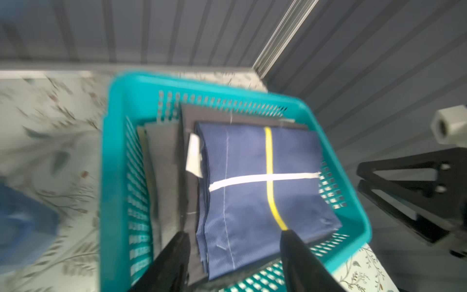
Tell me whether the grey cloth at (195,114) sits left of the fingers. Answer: Yes
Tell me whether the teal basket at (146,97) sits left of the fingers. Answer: Yes
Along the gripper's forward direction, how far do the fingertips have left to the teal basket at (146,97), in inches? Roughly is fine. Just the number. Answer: 6
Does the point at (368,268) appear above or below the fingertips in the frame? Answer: Below
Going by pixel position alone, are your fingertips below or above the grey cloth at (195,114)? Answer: Below
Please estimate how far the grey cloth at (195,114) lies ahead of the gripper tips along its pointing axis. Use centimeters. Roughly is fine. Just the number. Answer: 14
